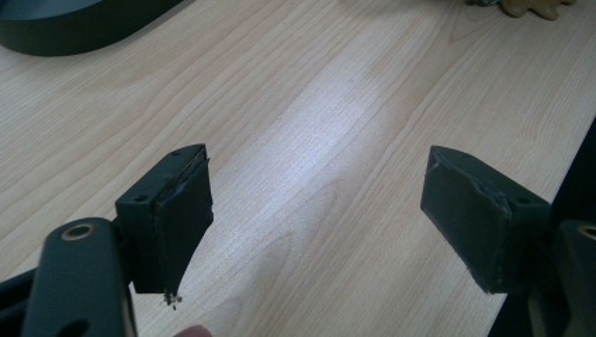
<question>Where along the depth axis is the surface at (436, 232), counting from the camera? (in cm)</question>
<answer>16.1cm</answer>
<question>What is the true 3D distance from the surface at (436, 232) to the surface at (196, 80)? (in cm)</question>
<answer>17.5cm</answer>
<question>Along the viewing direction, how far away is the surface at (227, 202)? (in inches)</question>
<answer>6.6in</answer>
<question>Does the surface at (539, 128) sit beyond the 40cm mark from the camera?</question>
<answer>no</answer>
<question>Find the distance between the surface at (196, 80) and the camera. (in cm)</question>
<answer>20.4cm</answer>
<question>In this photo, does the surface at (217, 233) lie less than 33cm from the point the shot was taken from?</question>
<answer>yes</answer>
